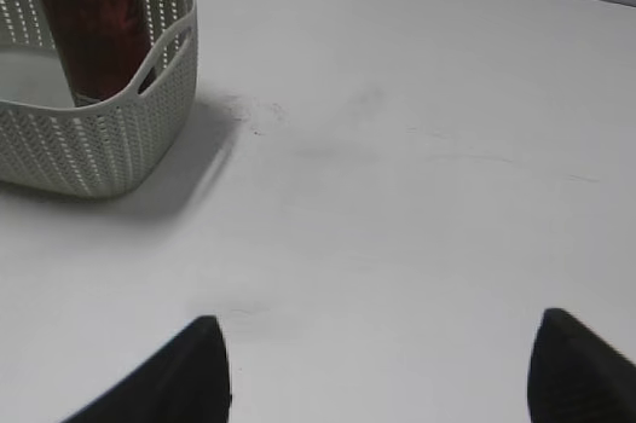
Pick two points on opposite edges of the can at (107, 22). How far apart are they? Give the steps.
Actual span ≈ 5.5 cm
Edges: (55, 40), (144, 10)
Span in pixels = √((144 − 55)² + (40 − 10)²) = 94 px
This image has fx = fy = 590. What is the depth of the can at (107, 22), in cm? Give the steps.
Distance = focal length × actual span / span in pixels = 590 × 5.5 / 94 = 34.5 cm
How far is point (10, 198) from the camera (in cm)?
38.7
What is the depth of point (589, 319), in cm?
38.0
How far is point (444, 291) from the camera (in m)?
0.381
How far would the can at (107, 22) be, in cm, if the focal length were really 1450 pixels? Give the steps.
Distance = focal length × actual span / span in pixels = 1450 × 5.5 / 94 = 84.8 cm
